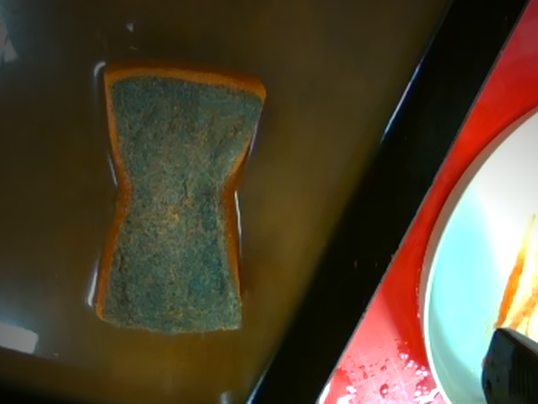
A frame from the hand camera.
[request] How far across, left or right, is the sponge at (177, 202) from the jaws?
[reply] left: 0.8 inches
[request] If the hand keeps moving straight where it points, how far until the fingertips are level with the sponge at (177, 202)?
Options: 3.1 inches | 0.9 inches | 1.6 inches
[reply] 3.1 inches
